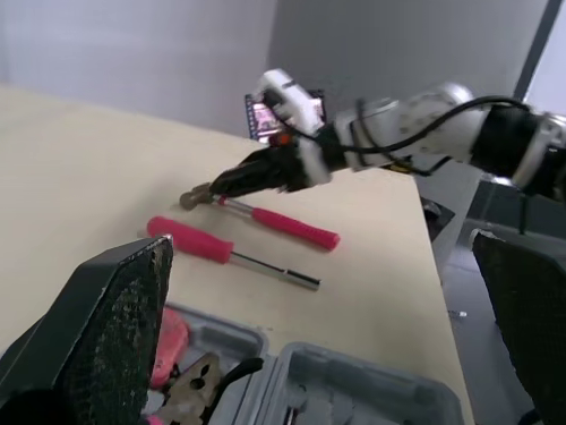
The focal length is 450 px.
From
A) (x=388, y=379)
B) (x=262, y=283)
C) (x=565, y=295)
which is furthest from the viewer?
(x=262, y=283)

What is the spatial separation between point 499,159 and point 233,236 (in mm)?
259

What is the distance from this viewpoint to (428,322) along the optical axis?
1.249 feet

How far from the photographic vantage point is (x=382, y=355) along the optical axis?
1.112 feet

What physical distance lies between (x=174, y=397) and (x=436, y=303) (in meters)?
0.256

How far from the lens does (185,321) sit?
11.80 inches

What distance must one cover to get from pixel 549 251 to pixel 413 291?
14.05 inches

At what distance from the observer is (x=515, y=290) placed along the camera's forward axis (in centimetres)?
8.5

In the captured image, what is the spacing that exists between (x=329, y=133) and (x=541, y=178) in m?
0.179

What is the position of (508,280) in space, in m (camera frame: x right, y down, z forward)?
(0.044, 0.013, 0.088)

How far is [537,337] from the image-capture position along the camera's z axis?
0.255ft

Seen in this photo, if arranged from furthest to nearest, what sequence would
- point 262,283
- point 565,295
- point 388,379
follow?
point 262,283
point 388,379
point 565,295

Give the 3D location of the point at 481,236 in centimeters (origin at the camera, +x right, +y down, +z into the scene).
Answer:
(4.5, 0.5, 10.0)

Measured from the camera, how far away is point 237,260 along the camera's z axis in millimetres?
425

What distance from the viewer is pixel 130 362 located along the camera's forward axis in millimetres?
75

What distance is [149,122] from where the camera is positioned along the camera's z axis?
2.515ft

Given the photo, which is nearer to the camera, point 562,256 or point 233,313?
point 562,256

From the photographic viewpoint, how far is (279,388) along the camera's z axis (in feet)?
0.856

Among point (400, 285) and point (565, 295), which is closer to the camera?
point (565, 295)

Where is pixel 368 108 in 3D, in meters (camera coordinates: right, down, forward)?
(0.077, -0.094, 0.402)

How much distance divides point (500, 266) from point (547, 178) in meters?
0.299

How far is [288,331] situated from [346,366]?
71mm
